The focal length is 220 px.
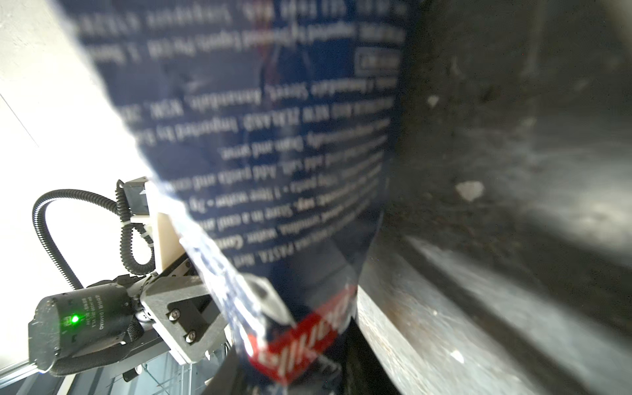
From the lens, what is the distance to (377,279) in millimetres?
136

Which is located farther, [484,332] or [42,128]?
[42,128]

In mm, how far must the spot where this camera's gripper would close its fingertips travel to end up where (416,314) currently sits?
56

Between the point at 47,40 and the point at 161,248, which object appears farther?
the point at 47,40

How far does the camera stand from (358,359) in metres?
0.069

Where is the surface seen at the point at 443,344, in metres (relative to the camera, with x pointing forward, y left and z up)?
(0.096, -0.061, -0.060)

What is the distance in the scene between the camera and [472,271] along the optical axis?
0.070m

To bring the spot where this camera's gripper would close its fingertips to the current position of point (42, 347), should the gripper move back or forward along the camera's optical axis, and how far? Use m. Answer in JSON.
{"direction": "forward", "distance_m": 0.083}

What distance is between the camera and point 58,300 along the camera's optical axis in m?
0.185

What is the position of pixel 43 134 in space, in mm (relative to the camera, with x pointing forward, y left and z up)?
(472, 558, 126)

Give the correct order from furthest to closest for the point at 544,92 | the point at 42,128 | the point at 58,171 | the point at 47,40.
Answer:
the point at 58,171 > the point at 42,128 > the point at 47,40 > the point at 544,92

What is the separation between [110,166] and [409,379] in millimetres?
688

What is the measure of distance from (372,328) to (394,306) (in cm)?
5.6

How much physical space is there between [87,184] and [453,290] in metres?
0.730

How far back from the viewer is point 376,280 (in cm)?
13.7

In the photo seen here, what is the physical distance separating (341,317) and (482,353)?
5.2cm

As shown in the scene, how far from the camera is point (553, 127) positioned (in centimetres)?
4.3

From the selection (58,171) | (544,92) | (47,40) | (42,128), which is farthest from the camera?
(58,171)

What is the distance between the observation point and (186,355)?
0.551ft

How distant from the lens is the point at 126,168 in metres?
0.545

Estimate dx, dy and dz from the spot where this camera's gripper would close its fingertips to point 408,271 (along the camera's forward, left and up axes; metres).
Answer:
(0.007, -0.048, 0.019)

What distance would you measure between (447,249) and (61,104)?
714mm

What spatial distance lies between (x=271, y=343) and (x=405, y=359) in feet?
0.380

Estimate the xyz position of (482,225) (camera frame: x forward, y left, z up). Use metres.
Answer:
(0.062, -0.050, -0.007)

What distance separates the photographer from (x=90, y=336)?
18.7 centimetres

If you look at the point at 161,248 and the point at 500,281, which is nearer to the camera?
the point at 500,281

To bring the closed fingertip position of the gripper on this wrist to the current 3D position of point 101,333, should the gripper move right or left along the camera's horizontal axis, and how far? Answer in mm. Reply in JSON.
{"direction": "left", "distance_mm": 177}
